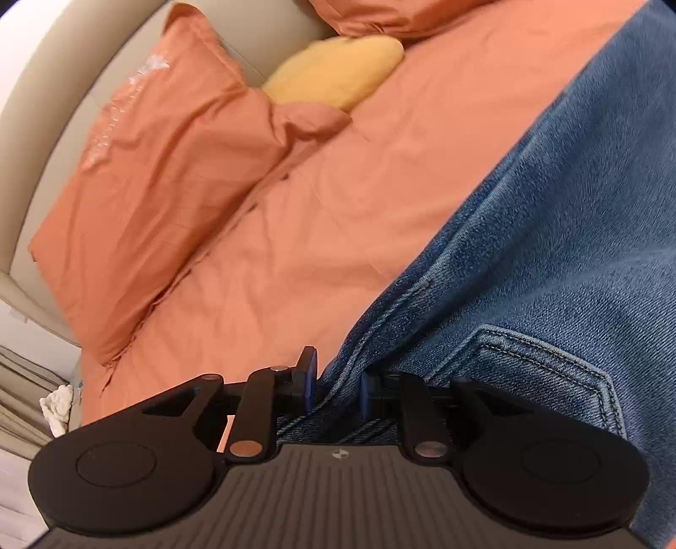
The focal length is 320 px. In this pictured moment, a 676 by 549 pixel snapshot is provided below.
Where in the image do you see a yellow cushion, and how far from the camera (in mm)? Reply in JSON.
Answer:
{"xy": [338, 72], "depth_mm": 373}

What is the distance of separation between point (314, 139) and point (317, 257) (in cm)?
18.9

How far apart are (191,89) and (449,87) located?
13.16 inches

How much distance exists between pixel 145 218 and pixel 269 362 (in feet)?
0.965

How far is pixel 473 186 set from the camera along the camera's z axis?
215 millimetres

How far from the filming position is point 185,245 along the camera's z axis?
1.370ft

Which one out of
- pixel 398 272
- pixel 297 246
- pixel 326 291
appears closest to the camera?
pixel 398 272

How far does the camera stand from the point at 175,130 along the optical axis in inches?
13.42

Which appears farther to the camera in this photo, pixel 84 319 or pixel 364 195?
pixel 84 319

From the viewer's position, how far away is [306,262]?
0.922 feet

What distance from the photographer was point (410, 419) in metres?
0.072

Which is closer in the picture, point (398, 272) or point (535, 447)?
point (535, 447)

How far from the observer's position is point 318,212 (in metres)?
0.306

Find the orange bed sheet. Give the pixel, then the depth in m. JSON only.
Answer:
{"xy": [320, 219], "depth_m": 0.298}

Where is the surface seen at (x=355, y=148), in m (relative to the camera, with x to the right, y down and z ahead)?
(0.018, -0.146, 0.327)

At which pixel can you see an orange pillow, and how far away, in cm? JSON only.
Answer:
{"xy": [159, 186], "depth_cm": 36.6}

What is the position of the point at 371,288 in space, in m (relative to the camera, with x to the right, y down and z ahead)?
(0.023, 0.006, 0.228)

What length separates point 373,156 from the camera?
0.302m

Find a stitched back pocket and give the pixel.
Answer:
[544, 362]

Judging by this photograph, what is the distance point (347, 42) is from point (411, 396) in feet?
1.623

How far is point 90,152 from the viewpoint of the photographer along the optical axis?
1.188 feet
